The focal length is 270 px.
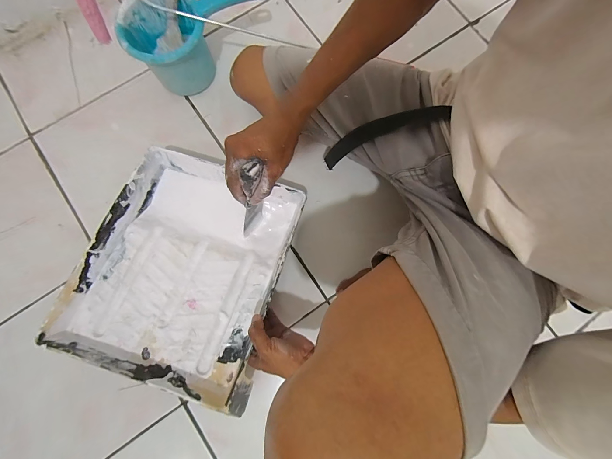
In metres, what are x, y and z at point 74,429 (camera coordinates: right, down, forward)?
(-0.407, 0.351, 0.479)

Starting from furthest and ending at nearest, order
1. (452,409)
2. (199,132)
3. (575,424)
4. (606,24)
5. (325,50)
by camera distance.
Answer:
(199,132) → (325,50) → (575,424) → (606,24) → (452,409)

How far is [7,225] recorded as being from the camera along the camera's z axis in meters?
0.531

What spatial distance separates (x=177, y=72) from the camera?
0.500 metres

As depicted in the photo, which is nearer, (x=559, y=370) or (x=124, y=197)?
(x=559, y=370)

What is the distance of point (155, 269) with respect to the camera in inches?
17.98

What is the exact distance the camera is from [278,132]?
12.27 inches

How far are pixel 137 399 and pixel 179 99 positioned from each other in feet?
1.908

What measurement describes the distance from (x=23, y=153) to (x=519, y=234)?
2.773 feet

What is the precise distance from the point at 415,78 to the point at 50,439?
84.0 cm

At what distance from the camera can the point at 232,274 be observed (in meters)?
0.459

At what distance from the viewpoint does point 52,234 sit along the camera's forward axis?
53.0 centimetres

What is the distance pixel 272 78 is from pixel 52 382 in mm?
651

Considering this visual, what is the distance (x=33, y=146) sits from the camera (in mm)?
563

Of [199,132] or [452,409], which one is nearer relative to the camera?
[452,409]

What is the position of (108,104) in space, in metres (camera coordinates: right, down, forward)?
(-0.414, -0.262, 0.573)

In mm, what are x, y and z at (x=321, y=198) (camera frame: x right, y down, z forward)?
(31, -62, 543)

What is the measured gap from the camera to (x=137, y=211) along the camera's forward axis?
492 mm

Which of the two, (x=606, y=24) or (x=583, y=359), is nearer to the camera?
(x=606, y=24)

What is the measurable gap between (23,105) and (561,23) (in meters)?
0.895

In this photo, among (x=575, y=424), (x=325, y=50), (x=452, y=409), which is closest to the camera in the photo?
(x=452, y=409)

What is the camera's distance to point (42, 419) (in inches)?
19.02

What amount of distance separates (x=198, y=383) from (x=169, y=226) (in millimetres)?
267
